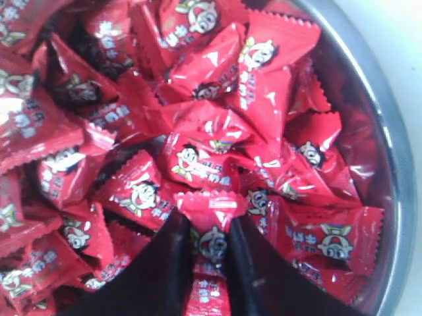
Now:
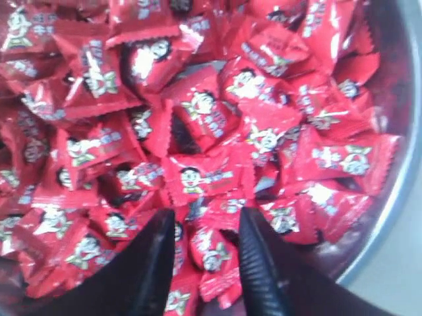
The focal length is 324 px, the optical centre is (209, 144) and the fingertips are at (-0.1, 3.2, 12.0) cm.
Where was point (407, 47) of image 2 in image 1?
[369, 100]
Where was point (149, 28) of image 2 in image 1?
[43, 143]
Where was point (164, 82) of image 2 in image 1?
[84, 190]
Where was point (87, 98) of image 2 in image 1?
out of view
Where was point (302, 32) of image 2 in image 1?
[239, 103]
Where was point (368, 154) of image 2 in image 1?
[348, 234]
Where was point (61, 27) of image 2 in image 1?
out of view
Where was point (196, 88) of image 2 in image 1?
[131, 181]
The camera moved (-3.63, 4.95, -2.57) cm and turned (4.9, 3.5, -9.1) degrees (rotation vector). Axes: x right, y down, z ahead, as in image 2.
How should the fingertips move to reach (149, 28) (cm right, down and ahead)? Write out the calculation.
Match in image 1: (43, 143)
Lens distortion: small
With the camera's turn undone = (43, 143) rotated by (-4.9, -3.5, 9.1) degrees = (17, 142)
Parallax in x = 17 - 149 = -132 px
Pixels from centre = 17 - 209 = -192 px
Depth = (focal length * move right - pixels from centre * move ahead) / parallax = (324 * (-3.63) - (-192) * (-2.57)) / (-132) = (-1176.12 - 493.44) / (-132) = -1669.56 / (-132) = 12.6 cm
Right of the camera = (x - centre x) * depth / focal length = (149 - 209) * 12.6 / 324 = -2.3 cm
Down from the camera = (y - centre y) * depth / focal length = (28 - 144) * 12.6 / 324 = -4.5 cm
From the fingertips = (right, down, depth) - fingertips = (-2.3, -4.5, 12.6) - (-0.1, 3.2, 12.0) = (-2.2, -7.7, 0.6) cm
Between the fingers? no
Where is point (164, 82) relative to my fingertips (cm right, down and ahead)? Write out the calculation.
Match in image 1: (84, 190)
Lens distortion: small
With the camera's turn undone = (84, 190) rotated by (-4.9, -3.5, 9.1) degrees = (51, 197)
Parallax in y = 197 - 82 = 115 px
Pixels from centre = 197 - 144 = 53 px
Depth = (focal length * move down - pixels from centre * move ahead) / parallax = (324 * 4.95 - 53 * (-2.57)) / 115 = (1603.8 - (-136.21)) / 115 = 1740.01 / 115 = 15.1 cm
Right of the camera = (x - centre x) * depth / focal length = (164 - 209) * 15.1 / 324 = -2.1 cm
Down from the camera = (y - centre y) * depth / focal length = (82 - 144) * 15.1 / 324 = -2.9 cm
From the fingertips = (right, down, depth) - fingertips = (-2.1, -2.9, 15.1) - (-0.1, 3.2, 12.0) = (-2.0, -6.1, 3.1) cm
Between the fingers? no
